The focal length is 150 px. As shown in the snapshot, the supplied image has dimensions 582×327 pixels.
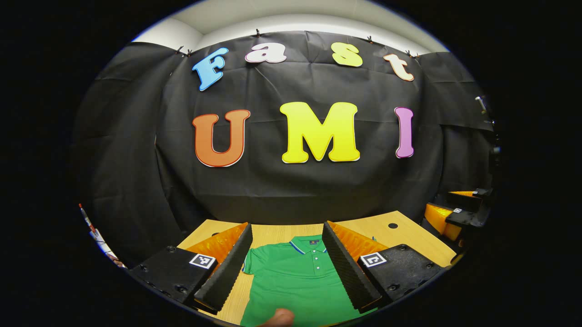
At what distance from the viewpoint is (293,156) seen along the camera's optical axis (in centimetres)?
58.7

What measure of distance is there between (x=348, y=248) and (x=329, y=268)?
39.4 cm

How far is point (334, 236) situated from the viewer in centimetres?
10.7

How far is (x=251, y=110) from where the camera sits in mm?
578

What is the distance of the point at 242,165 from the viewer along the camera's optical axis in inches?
23.78

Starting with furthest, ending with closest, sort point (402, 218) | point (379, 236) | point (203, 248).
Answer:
point (402, 218)
point (379, 236)
point (203, 248)

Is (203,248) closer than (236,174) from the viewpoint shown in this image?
Yes

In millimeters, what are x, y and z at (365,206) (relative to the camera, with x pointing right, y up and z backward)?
(382, -230, -639)

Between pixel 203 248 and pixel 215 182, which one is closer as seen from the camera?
pixel 203 248

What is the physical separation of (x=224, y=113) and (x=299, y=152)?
398mm

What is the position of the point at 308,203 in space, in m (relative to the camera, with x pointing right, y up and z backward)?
(0.082, -0.185, -0.628)

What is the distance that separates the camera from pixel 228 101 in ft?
1.876

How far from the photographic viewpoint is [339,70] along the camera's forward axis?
55.1 centimetres

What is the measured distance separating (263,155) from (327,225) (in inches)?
19.67

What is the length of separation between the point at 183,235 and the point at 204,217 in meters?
0.246

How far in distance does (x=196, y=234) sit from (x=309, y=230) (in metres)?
0.529

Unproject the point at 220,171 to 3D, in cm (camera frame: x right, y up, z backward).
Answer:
(-31.3, -2.6, -60.5)

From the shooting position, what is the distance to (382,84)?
55.5 centimetres

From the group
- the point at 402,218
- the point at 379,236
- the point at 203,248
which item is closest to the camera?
the point at 203,248

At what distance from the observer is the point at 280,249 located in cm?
46.2

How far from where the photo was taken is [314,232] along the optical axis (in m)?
0.579

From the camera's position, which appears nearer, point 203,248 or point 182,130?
point 203,248

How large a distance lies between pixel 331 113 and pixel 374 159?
0.293m
